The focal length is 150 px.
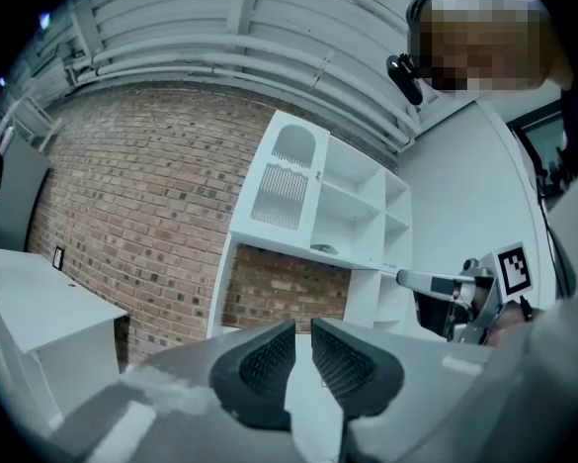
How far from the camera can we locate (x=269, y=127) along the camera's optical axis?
2.022ft

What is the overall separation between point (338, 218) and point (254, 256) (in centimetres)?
56.0

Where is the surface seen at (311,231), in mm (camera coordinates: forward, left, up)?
(570, -88, 2)

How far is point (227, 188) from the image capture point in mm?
838

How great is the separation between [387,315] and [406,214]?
676 millimetres

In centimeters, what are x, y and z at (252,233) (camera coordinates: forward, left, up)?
(50.8, 12.6, -0.8)

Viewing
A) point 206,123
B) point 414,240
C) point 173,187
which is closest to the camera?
point 173,187

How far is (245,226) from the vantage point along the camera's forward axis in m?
0.507

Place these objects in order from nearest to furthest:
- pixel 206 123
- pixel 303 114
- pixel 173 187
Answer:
pixel 173 187
pixel 206 123
pixel 303 114

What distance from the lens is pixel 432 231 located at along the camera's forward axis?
2.938 feet

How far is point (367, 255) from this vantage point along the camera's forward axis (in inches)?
29.94

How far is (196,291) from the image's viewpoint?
0.686 metres

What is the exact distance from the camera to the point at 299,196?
0.595 meters

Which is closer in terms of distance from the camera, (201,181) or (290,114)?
(201,181)

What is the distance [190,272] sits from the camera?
27.44 inches

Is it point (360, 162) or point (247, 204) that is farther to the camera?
point (360, 162)

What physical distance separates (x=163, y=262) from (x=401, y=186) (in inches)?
61.56

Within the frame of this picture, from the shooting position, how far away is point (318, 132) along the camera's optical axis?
691 millimetres

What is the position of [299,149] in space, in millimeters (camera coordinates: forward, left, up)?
(652, -47, 381)

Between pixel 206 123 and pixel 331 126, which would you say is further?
pixel 331 126

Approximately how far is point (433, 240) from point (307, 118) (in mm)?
1450

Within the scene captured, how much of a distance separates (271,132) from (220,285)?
2.213 ft

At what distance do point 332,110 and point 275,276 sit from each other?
55.26 inches
